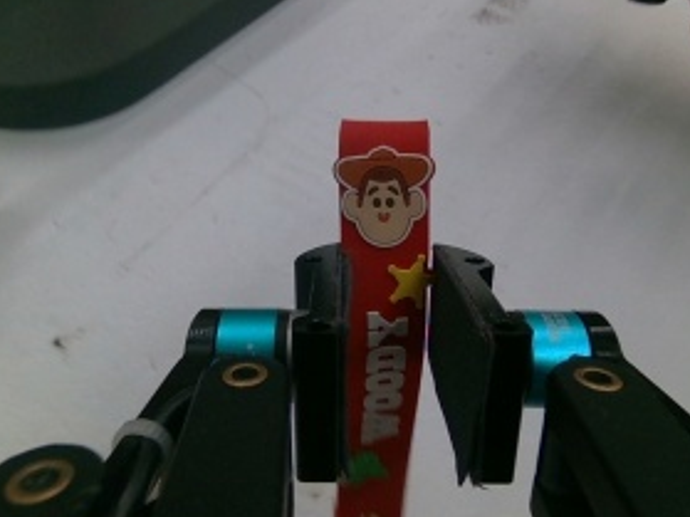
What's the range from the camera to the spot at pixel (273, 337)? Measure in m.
0.081
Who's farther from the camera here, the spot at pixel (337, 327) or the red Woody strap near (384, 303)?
red Woody strap near (384, 303)
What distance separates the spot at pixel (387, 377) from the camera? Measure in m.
0.108
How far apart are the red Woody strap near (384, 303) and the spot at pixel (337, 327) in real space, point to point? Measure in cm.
2.8
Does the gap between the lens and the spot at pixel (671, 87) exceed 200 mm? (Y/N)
Y
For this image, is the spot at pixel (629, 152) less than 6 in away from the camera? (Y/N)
N
